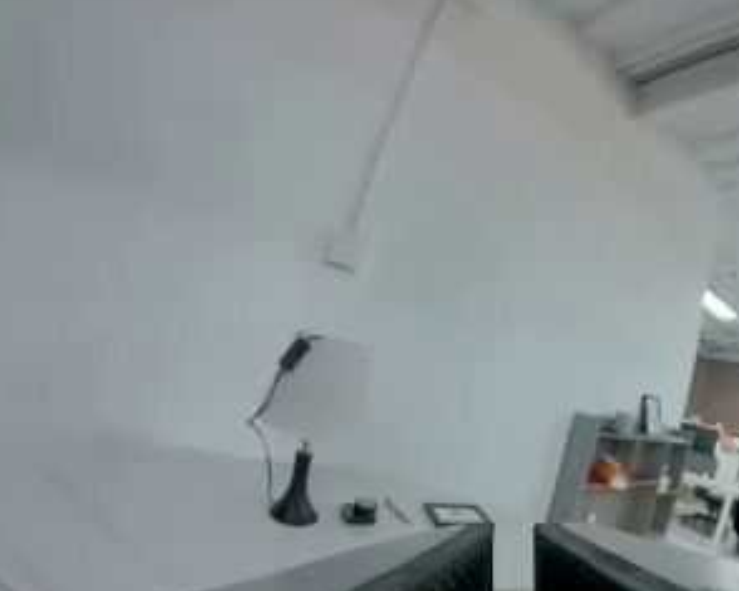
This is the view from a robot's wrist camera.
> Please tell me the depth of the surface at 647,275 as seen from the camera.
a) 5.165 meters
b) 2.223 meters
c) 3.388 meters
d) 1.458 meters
d) 1.458 meters
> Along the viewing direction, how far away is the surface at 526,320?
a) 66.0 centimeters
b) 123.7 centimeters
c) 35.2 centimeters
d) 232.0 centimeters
b) 123.7 centimeters
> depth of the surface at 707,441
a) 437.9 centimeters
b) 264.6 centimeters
b) 264.6 centimeters
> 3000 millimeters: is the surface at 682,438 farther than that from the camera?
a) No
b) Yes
a) No
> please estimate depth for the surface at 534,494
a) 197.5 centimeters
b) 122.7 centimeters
b) 122.7 centimeters
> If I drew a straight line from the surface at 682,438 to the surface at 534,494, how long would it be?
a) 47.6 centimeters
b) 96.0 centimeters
b) 96.0 centimeters
